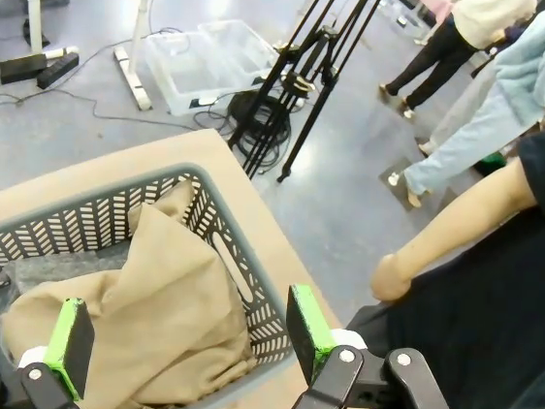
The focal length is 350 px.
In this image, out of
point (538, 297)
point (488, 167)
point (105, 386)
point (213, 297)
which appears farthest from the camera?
point (488, 167)

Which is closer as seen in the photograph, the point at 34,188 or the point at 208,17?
the point at 34,188

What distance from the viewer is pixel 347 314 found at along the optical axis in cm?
147.7

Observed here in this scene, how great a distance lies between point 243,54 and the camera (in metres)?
2.046

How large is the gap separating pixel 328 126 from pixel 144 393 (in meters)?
2.000

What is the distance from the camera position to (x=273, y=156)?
5.945 feet

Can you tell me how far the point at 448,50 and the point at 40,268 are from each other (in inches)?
104.86

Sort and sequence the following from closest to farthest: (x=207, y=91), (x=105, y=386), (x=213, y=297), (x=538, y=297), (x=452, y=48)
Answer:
(x=105, y=386)
(x=213, y=297)
(x=538, y=297)
(x=207, y=91)
(x=452, y=48)

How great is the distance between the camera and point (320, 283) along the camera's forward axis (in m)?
1.510

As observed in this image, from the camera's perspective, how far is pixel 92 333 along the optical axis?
0.120 m

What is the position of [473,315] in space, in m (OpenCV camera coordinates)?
(0.310, 0.167, 0.464)

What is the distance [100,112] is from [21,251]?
1.477 m

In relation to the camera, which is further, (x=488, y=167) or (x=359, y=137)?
(x=488, y=167)

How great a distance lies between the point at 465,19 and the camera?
188.8 cm

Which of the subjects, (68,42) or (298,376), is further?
(68,42)

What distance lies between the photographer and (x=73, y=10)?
190.7cm

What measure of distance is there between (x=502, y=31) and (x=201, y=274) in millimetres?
2408

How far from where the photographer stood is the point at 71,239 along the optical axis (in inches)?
13.23

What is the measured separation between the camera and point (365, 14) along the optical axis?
3444mm

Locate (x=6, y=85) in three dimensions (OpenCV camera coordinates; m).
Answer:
(-1.401, -0.644, 1.419)

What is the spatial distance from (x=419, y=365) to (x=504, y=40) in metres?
2.457

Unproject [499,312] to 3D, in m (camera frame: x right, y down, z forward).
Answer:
(0.333, 0.154, 0.424)

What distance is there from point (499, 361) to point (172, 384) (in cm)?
44.7
